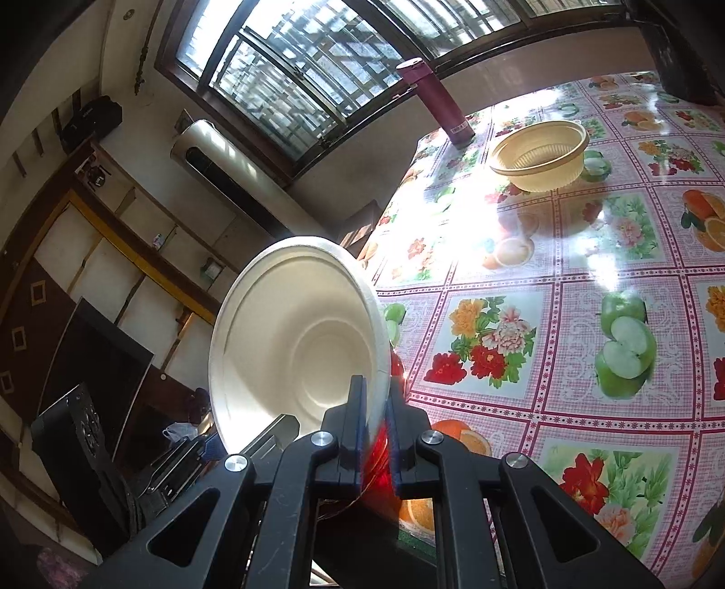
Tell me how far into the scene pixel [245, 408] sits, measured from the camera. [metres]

0.17 m

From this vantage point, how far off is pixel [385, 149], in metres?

1.42 m

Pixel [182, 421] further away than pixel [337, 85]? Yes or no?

yes

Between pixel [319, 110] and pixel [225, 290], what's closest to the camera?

pixel [319, 110]

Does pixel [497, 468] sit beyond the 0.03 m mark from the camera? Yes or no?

yes

